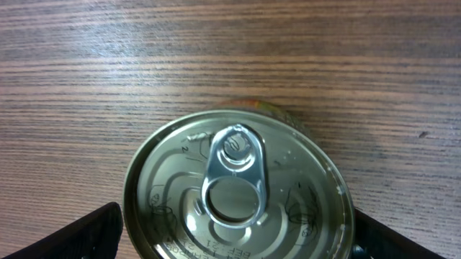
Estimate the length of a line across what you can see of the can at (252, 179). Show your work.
True span ≈ 6.9 cm
Opposite edges: (125, 179), (342, 179)
Span in the image = 342 − 125 = 217 px
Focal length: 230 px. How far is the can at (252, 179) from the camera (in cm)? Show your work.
Distance from the camera = focal length × true span / span in the image = 230 × 6.9 / 217 = 7.3 cm
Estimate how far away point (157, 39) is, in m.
0.10
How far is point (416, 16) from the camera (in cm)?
8.0
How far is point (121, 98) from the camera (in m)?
0.11
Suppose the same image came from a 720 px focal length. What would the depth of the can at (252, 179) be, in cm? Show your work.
Distance from the camera = focal length × true span / span in the image = 720 × 6.9 / 217 = 22.9 cm
